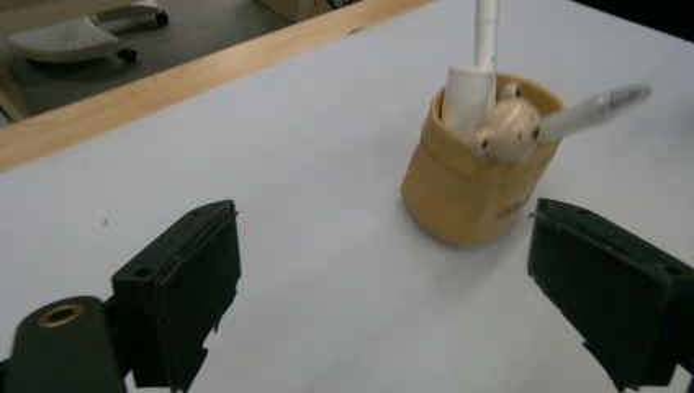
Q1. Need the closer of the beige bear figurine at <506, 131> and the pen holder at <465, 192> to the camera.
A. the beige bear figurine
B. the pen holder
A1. A

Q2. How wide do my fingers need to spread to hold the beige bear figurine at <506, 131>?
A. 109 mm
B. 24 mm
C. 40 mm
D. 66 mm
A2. B

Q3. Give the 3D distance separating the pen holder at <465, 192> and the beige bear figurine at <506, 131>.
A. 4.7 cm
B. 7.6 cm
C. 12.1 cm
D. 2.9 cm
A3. A

